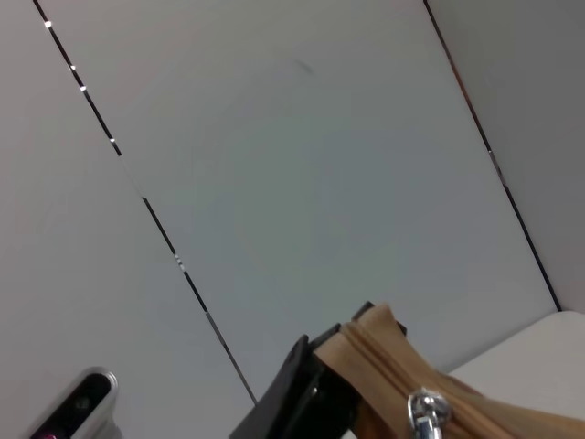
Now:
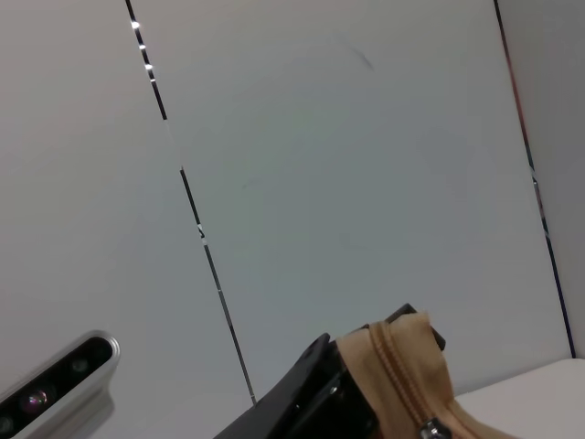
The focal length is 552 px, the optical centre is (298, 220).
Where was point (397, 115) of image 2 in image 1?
[346, 112]
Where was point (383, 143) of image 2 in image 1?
[338, 140]
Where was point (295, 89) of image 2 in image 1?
[243, 104]
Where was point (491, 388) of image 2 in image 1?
[486, 355]
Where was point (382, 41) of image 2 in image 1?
[319, 44]
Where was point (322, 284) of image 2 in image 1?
[305, 287]
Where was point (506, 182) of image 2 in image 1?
[463, 156]
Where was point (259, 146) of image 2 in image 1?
[218, 166]
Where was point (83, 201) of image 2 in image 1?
[56, 251]
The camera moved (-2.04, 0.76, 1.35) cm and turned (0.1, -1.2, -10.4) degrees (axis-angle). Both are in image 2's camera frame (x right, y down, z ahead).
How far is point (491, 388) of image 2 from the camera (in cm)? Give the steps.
Same point in image 1: (486, 355)
Lens distortion: small
With the camera's turn undone = (486, 355) rotated by (-0.1, 1.2, 10.4) degrees = (471, 390)
Disparity in x = 471 - 491 = -20 px
Pixels from centre = 471 - 298 = 173 px
Depth = (focal length * move right - pixels from centre * move ahead) / disparity = (552 * (-2.04) - 173 * 1.35) / (-20) = (-1126.08 - 233.55) / (-20) = -1359.63 / (-20) = 68.0 cm
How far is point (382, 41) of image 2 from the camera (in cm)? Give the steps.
Same point in image 1: (319, 44)
Lens distortion: small
With the camera's turn undone = (319, 44) rotated by (-0.1, 1.2, 10.4) degrees = (362, 53)
Disparity in x = 362 - 382 = -20 px
Pixels from centre = 362 - 298 = 64 px
Depth = (focal length * move right - pixels from centre * move ahead) / disparity = (552 * (-2.04) - 64 * 1.35) / (-20) = (-1126.08 - 86.4) / (-20) = -1212.48 / (-20) = 60.6 cm
